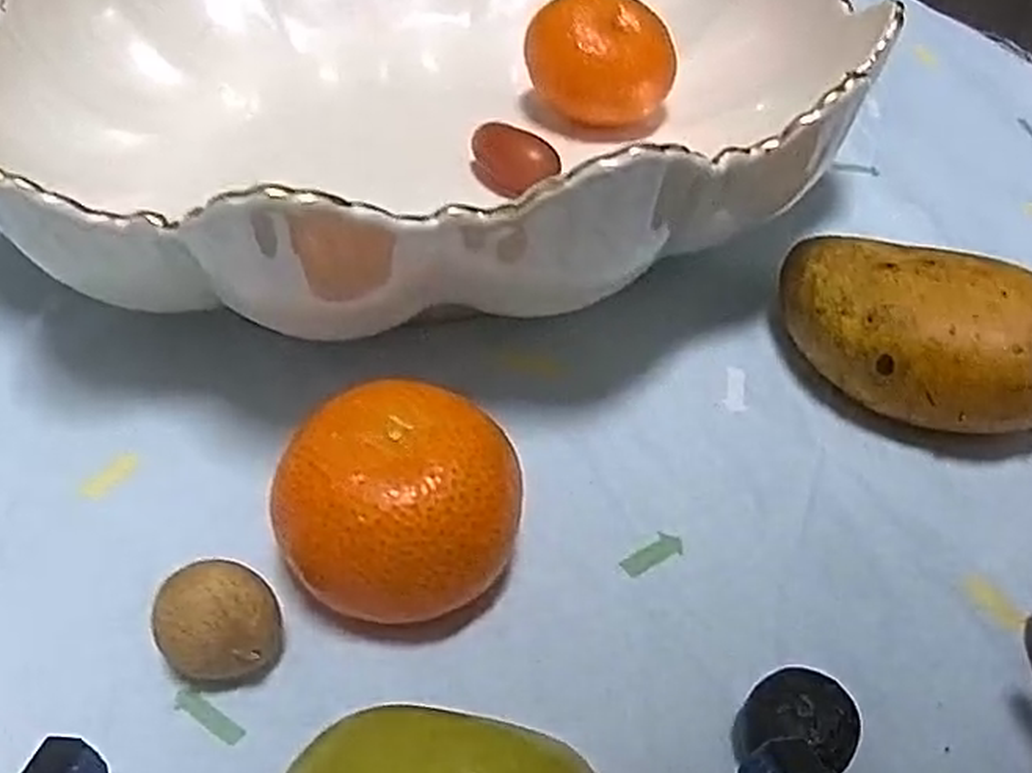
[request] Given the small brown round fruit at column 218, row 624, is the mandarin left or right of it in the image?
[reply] Right.
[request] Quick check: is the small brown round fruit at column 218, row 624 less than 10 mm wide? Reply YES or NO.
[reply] NO.
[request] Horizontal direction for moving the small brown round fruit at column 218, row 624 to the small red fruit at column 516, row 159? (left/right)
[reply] Right.
